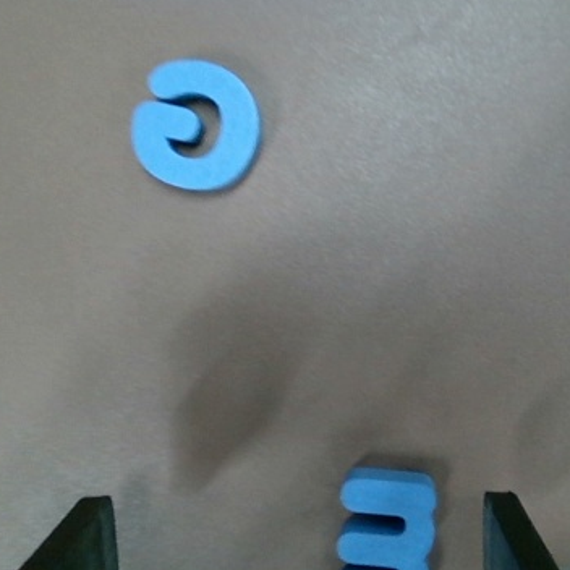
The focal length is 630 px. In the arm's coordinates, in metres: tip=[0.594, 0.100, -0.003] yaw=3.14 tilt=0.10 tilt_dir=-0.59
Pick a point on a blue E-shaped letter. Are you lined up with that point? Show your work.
Blue E-shaped letter: at (389, 540)
Spot straight below the gripper: (301, 501)
Error right in the image ≈ 0.024 m
Error up in the image ≈ -0.007 m
Image right, in the arm's axes = (cos(yaw), sin(yaw)) = (cos(3.14), sin(3.14)) = (-1.000, 0.002)
Image up, in the arm's axes = (-sin(yaw), cos(yaw)) = (-0.002, -1.000)
Move = error right * image right + error up * image up = 0.024 * (-1.000, 0.002) + (-0.007) * (-0.002, -1.000) = (-0.024, 0.007) m
Target = tip + move = (0.594, 0.100) + (-0.024, 0.007) = (0.570, 0.107) m
Distance to move = sqrt((-0.024)^2 + 0.007^2) = 0.025 m
Lined up (within 0.02 m)? 0.025 >= 0.02, so no
